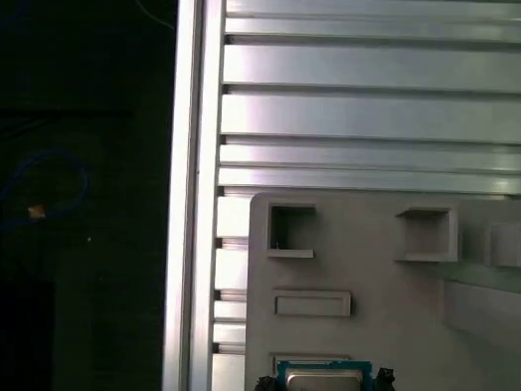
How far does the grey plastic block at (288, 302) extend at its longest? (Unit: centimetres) Around 5.5 centimetres long.
